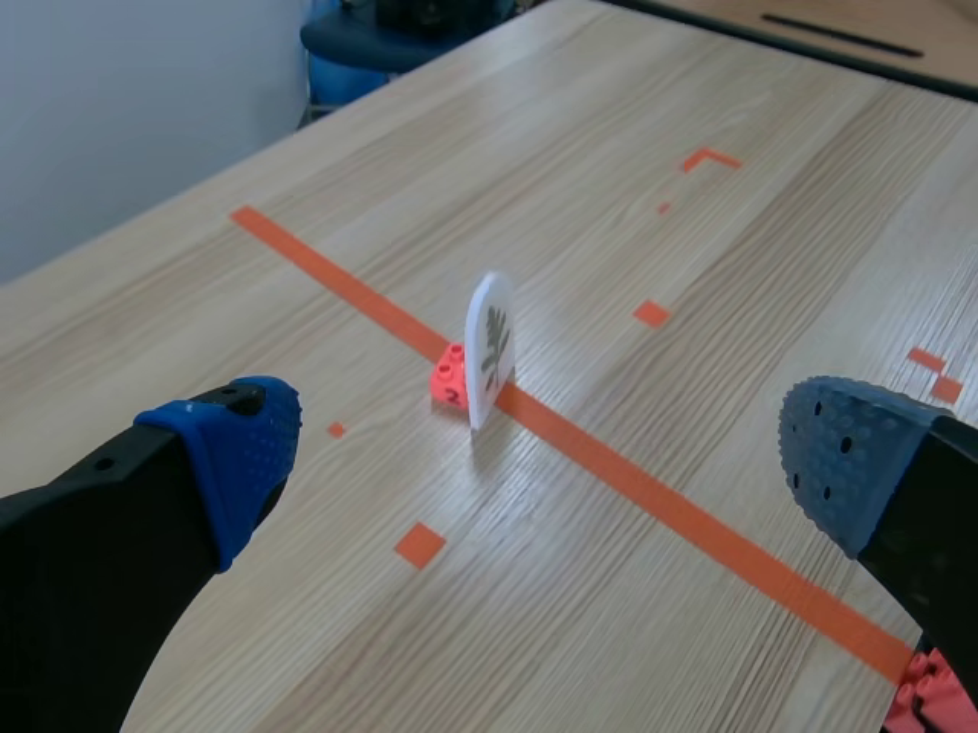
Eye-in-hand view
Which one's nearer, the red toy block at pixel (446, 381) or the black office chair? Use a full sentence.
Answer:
Looking at the red toy block at pixel (446, 381) and the black office chair, the camera sits closer to the red toy block.
